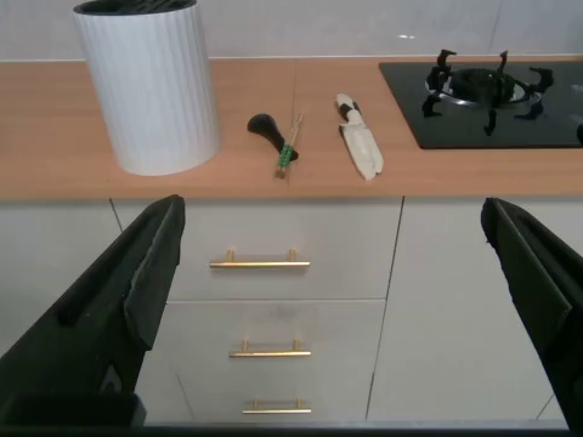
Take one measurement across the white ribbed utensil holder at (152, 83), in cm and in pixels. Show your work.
True span: about 13.1 cm
Edges: (97, 93), (209, 73)
Span in the image = sqrt((209 - 97)^2 + (93 - 73)^2) = 114 px
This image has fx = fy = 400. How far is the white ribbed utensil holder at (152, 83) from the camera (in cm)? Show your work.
Depth = focal length * true span / span in the image = 400 * 13.1 / 114 = 46.0 cm
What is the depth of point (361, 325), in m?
0.684
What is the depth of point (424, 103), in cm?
69.0
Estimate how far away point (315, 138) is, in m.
0.588
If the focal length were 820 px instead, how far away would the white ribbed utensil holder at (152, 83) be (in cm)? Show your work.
Depth = focal length * true span / span in the image = 820 * 13.1 / 114 = 94.2 cm
